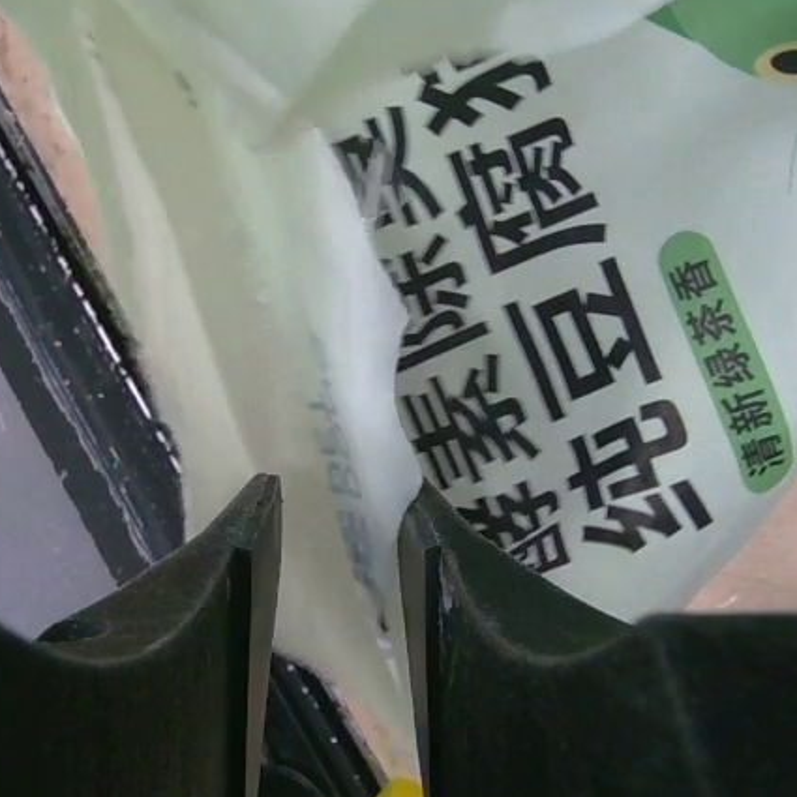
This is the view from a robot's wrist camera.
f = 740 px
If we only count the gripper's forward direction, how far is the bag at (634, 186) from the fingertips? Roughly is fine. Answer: 2 inches.
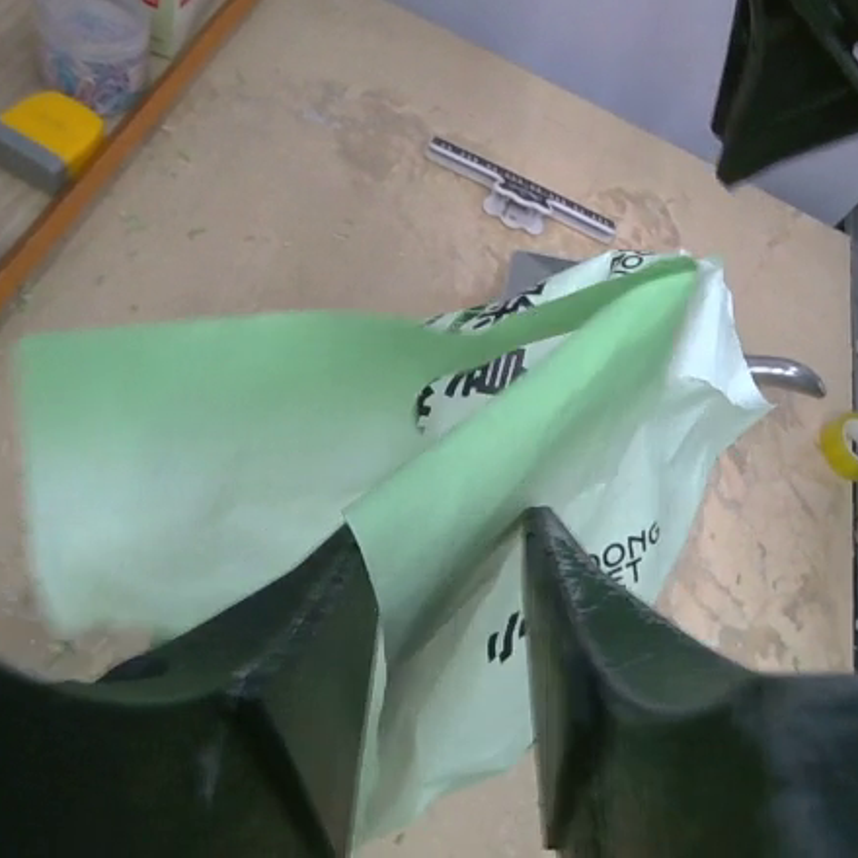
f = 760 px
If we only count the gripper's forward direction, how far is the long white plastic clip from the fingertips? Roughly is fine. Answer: 15 inches.
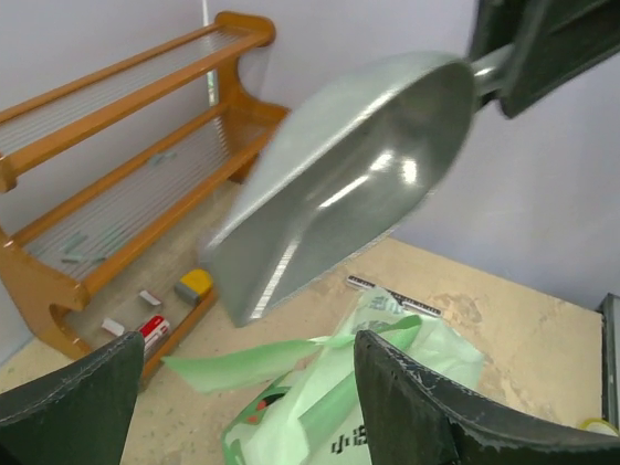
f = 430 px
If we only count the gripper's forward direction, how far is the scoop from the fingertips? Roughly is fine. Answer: 4 inches.
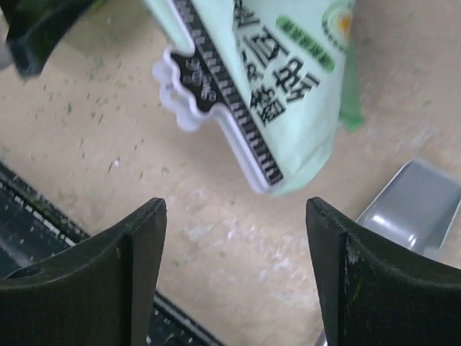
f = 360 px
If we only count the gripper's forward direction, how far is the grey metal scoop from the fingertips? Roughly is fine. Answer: 4 inches.
